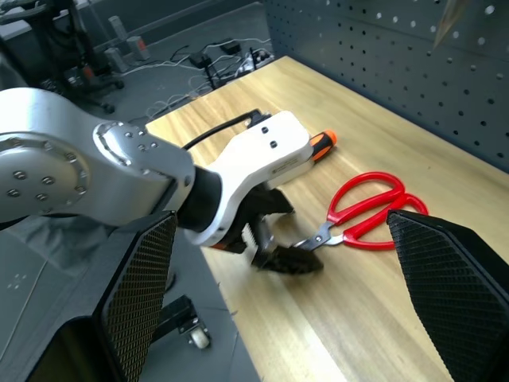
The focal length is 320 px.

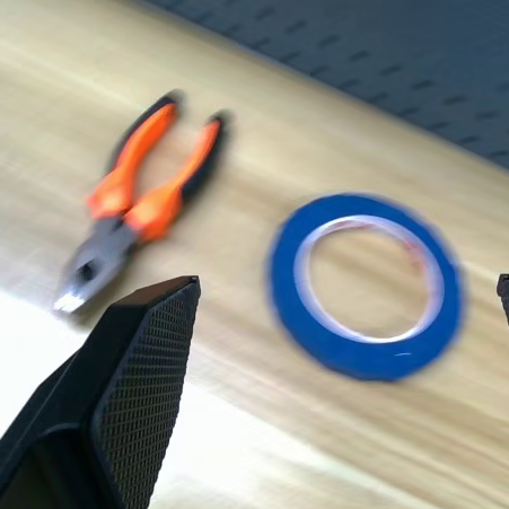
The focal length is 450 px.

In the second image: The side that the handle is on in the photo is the left.
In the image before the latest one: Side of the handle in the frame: right.
